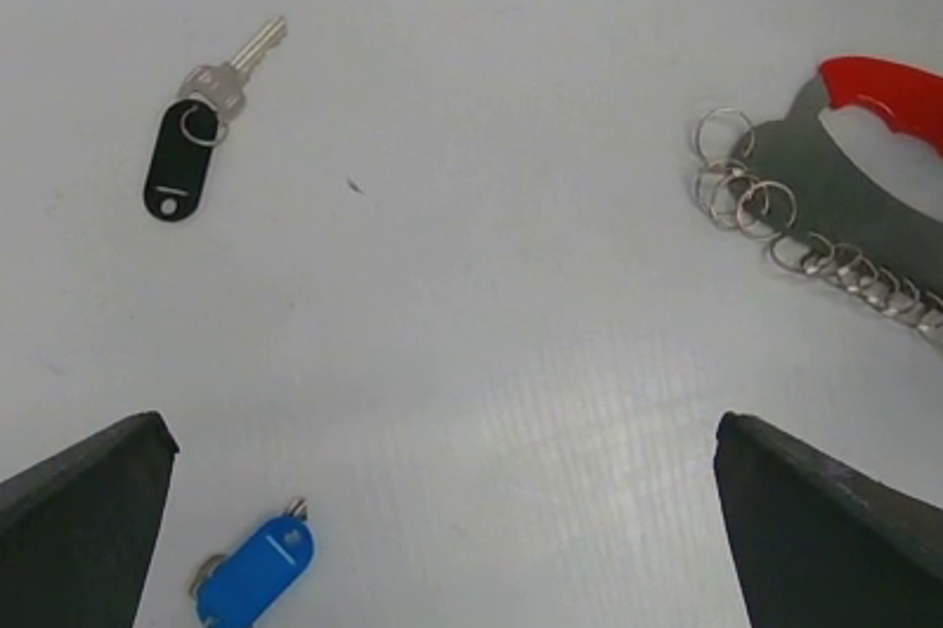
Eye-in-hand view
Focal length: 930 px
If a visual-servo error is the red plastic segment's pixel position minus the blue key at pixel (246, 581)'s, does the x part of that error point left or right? right
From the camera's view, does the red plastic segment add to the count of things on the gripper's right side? yes
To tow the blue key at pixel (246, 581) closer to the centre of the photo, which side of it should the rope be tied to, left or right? right
